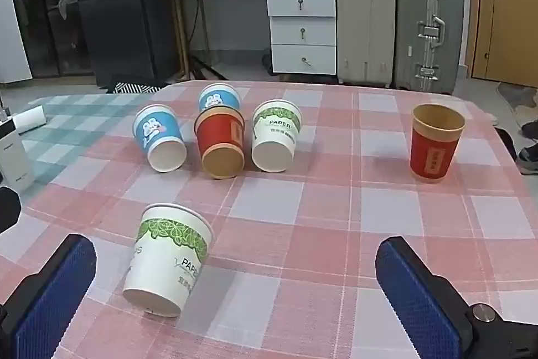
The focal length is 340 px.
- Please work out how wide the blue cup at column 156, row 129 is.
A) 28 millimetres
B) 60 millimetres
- B
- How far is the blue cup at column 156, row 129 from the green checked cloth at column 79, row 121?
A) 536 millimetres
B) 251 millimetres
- A
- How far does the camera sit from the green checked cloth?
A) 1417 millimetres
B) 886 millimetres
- B
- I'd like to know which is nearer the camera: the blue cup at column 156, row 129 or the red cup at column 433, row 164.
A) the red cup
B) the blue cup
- A
